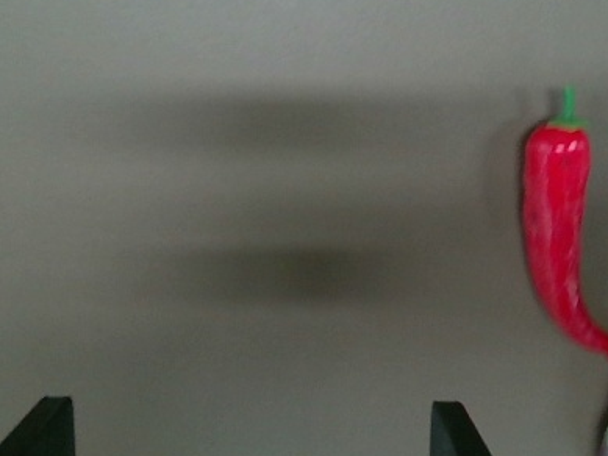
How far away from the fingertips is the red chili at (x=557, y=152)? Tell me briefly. 21.6cm from the fingertips.
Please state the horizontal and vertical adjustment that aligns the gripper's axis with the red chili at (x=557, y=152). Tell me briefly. The gripper should go 14.4cm right and 6.5cm up.
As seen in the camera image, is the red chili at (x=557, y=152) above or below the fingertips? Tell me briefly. In the camera image, the red chili at (x=557, y=152) is above the fingertips.
